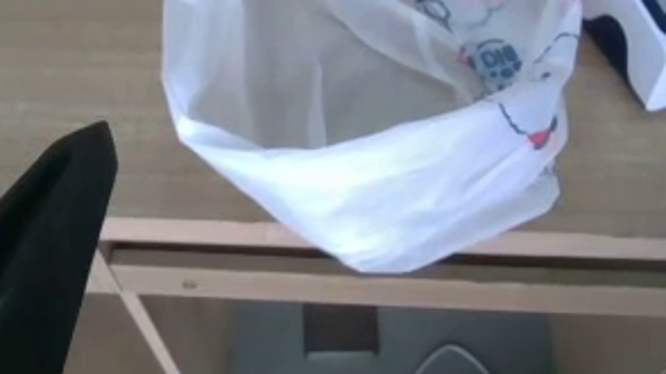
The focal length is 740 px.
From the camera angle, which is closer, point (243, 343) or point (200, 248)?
point (200, 248)

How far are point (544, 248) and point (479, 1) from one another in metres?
0.194

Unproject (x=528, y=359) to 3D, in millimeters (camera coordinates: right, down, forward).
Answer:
(293, 260, 1151)

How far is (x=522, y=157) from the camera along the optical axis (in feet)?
1.364

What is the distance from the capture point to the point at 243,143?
37.5 centimetres

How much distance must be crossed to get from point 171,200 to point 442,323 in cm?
79.8

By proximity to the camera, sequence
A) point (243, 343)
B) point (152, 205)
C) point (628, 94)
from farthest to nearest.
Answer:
point (243, 343)
point (628, 94)
point (152, 205)

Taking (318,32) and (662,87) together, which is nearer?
(662,87)

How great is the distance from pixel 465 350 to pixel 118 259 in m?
0.731

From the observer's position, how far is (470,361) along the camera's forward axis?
3.777ft

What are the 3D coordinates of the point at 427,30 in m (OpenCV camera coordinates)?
(0.066, -0.110, 0.537)

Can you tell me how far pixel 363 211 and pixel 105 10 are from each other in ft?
0.957

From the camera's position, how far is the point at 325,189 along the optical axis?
1.199ft

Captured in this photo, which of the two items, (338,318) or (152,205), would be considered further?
(338,318)

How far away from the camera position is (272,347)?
1154 mm

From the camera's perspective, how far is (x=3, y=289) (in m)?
0.089

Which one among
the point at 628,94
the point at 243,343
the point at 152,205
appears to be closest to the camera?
the point at 152,205

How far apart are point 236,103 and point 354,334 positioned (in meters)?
0.768

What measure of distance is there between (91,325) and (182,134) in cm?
74.8

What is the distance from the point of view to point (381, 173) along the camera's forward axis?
36.6 centimetres

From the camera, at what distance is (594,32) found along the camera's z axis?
0.536 meters

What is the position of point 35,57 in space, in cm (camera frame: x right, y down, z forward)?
(-21.0, -9.0, 52.7)

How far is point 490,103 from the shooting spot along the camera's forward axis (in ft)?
1.286
